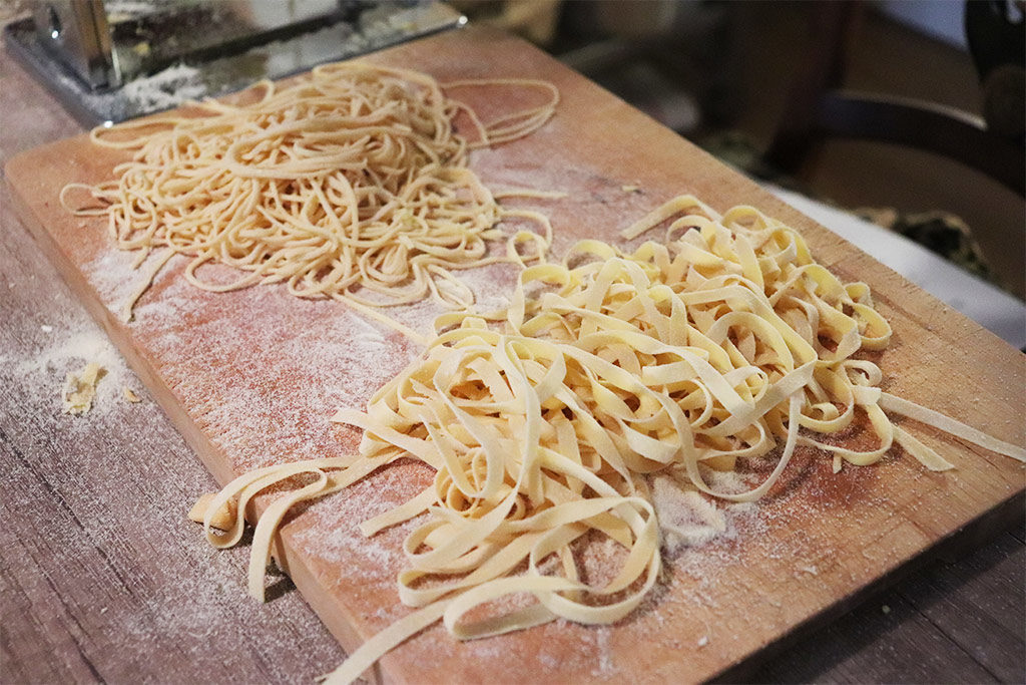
- Looking at this photo, would you say the spot at (234, 512) is nearer to the camera than the fresh pasta seen at (319, 189)? Return JSON.
- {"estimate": true}
- Is distance camera to the spot at (960, 434) smaller than 10 in? Return JSON.
- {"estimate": false}
- Say the depth of the spot at (959, 571). (Unit: inches) Return JSON.
- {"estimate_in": 23.5}
- Camera distance of the spot at (913, 425)? (Unit: inches) Return JSON.
- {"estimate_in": 24.6}
- Estimate the distance that separates the fresh pasta seen at (319, 189) and the spot at (913, 425). (Unit: inches) Return JSON.
- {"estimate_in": 10.8}
